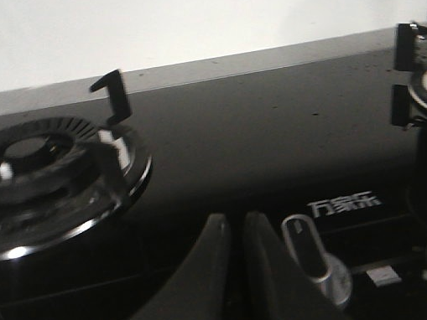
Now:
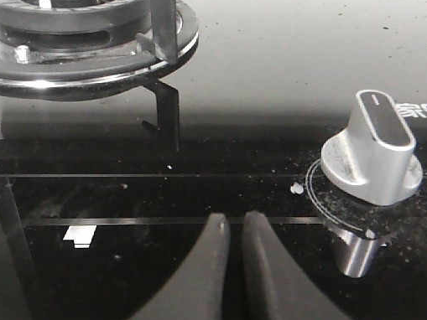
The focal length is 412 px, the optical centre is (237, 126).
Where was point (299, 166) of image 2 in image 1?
hidden
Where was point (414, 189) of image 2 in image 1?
[346, 302]
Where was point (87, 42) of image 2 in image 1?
[49, 198]
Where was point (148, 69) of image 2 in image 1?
[108, 212]
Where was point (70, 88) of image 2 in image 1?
[40, 251]
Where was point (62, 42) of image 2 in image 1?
[26, 206]
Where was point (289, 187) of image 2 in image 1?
hidden
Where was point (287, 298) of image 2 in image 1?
on the gripper
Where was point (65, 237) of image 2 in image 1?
out of view
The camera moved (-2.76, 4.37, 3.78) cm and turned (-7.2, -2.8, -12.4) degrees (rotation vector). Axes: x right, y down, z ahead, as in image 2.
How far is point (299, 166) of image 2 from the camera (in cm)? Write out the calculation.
Match in image 1: hidden, so can't triangulate
Depth by eye ≈ 20.7 cm
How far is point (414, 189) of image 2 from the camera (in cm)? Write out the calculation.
Match in image 1: (346, 302)
Lens distortion: small
Without the rotation = (346, 302) rotated by (7.2, 2.8, 12.4) degrees = (328, 266)
Parallax in x = 328 - 414 = -86 px
Pixels from centre = 328 - 237 = 91 px
Depth = (focal length · move right - pixels from centre · move ahead) / parallax = (412 · (-2.76) - 91 · 3.78) / (-86) = (-1137.12 - 343.98) / (-86) = -1481.1 / (-86) = 17.2 cm
